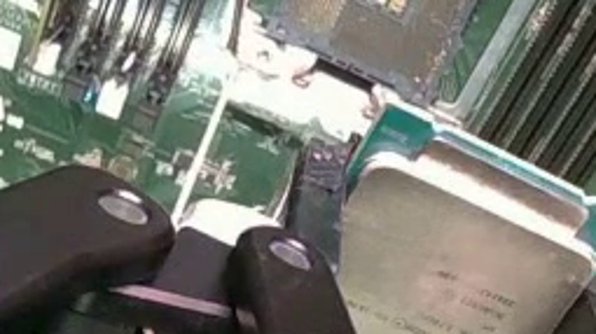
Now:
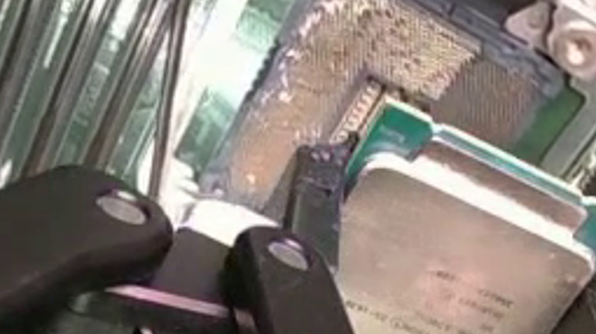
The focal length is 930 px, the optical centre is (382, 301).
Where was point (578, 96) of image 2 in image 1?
out of view
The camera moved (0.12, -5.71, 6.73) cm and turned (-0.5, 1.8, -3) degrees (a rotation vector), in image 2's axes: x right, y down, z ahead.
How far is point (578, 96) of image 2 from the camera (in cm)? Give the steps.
Same point in image 1: out of view, so can't triangulate
Depth ≈ 18.0 cm
